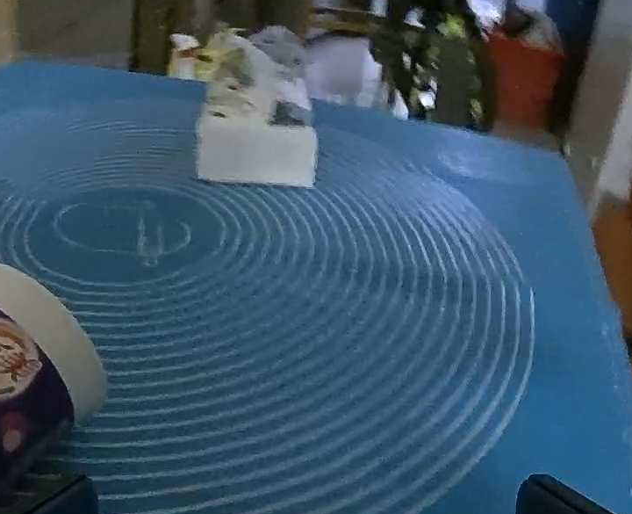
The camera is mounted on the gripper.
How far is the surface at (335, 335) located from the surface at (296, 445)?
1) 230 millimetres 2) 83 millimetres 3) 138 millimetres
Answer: 2) 83 millimetres
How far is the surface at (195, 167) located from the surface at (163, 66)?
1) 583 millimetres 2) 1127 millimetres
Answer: 2) 1127 millimetres
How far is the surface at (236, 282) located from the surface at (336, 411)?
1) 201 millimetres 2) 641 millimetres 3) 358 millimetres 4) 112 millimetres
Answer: 4) 112 millimetres
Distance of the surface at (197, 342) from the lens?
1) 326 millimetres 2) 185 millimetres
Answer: 1) 326 millimetres
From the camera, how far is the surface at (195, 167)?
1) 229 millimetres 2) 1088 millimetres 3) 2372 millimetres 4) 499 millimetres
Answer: 4) 499 millimetres
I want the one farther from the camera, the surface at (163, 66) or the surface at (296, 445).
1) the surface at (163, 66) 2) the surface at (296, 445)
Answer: 1) the surface at (163, 66)
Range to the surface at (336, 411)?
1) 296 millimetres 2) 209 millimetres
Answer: 1) 296 millimetres
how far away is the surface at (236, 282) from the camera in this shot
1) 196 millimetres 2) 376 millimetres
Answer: 2) 376 millimetres
